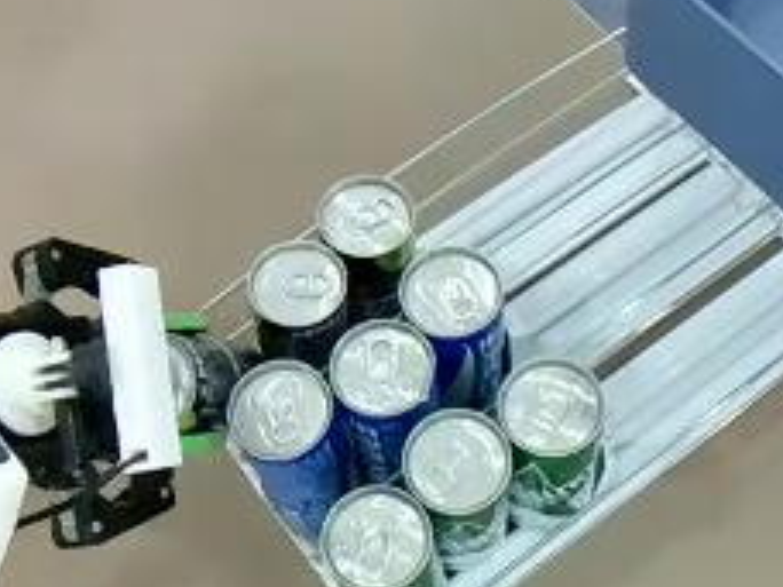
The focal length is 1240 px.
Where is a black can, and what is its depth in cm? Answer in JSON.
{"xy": [297, 283], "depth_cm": 62.3}
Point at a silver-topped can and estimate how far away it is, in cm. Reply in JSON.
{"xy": [379, 550], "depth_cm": 56.2}
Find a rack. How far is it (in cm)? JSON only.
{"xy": [654, 269], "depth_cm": 76.4}
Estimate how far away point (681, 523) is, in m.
0.72
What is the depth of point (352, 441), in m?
0.62
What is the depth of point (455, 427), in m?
0.58
